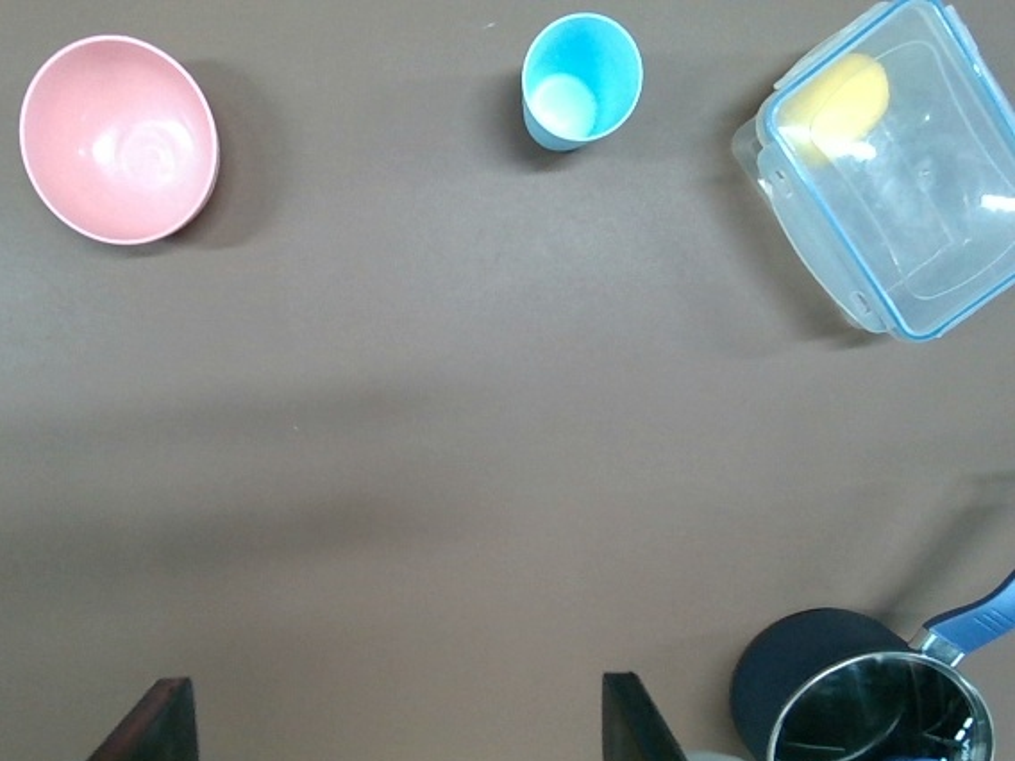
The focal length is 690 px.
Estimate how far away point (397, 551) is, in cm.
57.4
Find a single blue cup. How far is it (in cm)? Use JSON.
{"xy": [583, 83], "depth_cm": 50.6}
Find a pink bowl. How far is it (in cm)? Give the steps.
Location: (118, 138)
Edge pixels: (33, 183), (204, 98)
Apparent size = √((204 - 33)² + (183 - 98)²) = 191 px
Real size ≈ 13.3 cm
Distance from the camera = focal length × real size / apparent size = 690 × 13.3 / 191 = 48.0 cm
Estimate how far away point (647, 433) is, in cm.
55.7
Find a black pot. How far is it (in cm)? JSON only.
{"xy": [862, 715], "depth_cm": 57.1}
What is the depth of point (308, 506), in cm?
56.7
